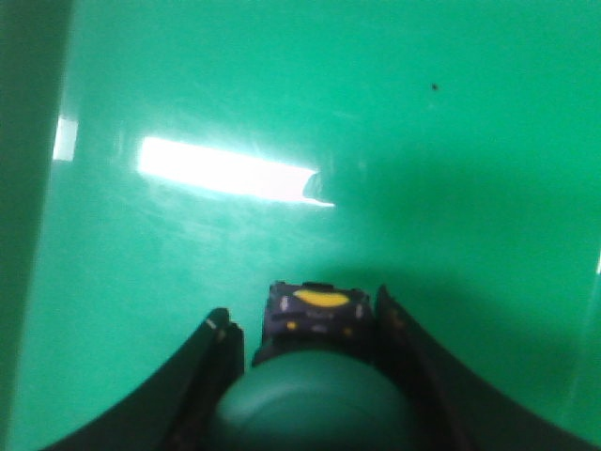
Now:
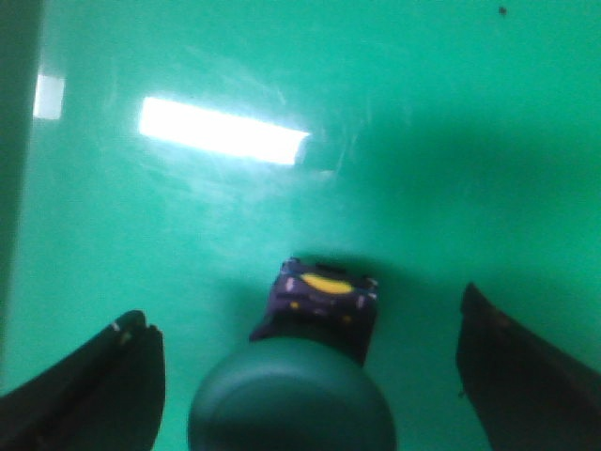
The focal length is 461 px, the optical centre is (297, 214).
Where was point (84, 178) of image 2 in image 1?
[94, 220]
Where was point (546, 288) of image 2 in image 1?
[488, 315]
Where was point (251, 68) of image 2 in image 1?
[238, 128]
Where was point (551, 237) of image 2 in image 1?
[491, 270]
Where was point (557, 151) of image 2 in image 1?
[492, 199]
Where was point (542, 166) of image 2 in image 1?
[481, 211]
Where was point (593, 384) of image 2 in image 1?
on the gripper
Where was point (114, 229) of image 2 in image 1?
[118, 264]
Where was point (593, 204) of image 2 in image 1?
[524, 243]
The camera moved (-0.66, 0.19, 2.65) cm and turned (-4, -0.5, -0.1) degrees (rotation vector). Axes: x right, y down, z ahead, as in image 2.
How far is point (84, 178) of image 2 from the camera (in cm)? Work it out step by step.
Same point in image 1: (94, 220)
Lens distortion: small
Corrected for the turn = (94, 220) rotated by (4, 0.5, 0.1) degrees = (98, 187)
Disparity in x = 98 - 84 = 14 px
Pixels from centre = 98 - 297 = -199 px
Depth = (focal length * move right - pixels from centre * move ahead) / disparity = (461 * (-0.66) - (-199) * 2.65) / 14 = (-304.26 - (-527.35)) / 14 = 223.09 / 14 = 15.9 cm
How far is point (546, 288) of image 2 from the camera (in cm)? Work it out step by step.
Same point in image 1: (488, 315)
Lens distortion: small
Corrected for the turn = (488, 315) rotated by (4, 0.5, 0.1) degrees = (490, 282)
Disparity in x = 490 - 546 = -56 px
Pixels from centre = 490 - 297 = 193 px
Depth = (focal length * move right - pixels from centre * move ahead) / disparity = (461 * (-0.66) - 193 * 2.65) / (-56) = (-304.26 - 511.45) / (-56) = -815.71 / (-56) = 14.6 cm
